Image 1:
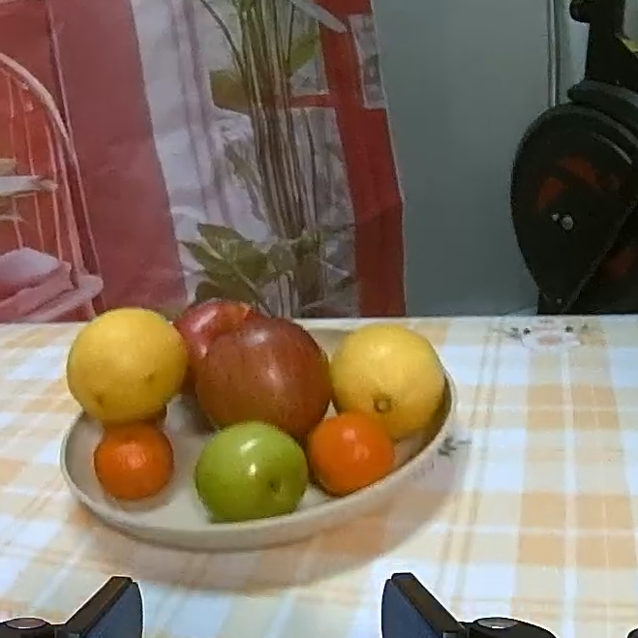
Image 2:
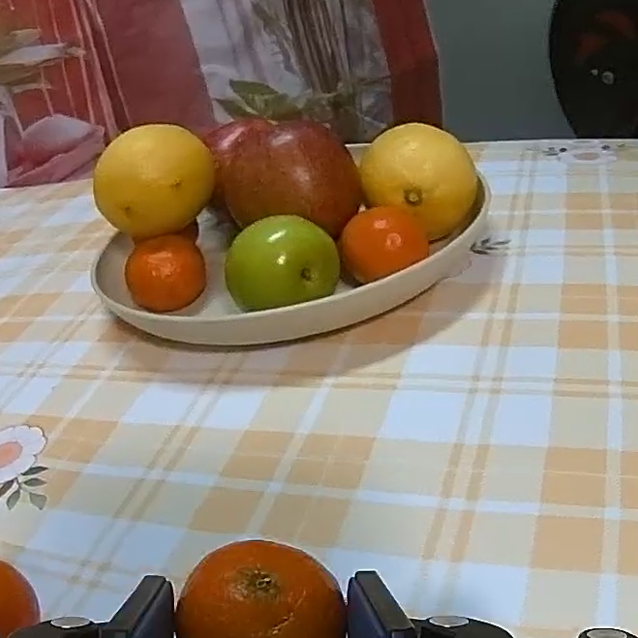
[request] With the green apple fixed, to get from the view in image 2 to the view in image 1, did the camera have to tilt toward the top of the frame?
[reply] Yes
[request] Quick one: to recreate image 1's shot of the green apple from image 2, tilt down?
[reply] No
